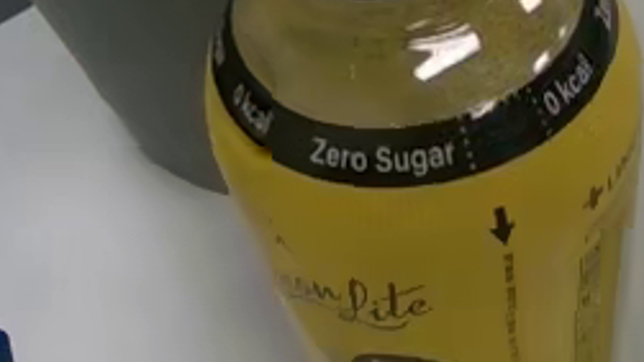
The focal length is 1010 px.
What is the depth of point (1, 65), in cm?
37.4
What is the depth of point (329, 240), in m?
0.126
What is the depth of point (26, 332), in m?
0.299
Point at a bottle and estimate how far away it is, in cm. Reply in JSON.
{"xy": [427, 119], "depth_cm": 11.8}
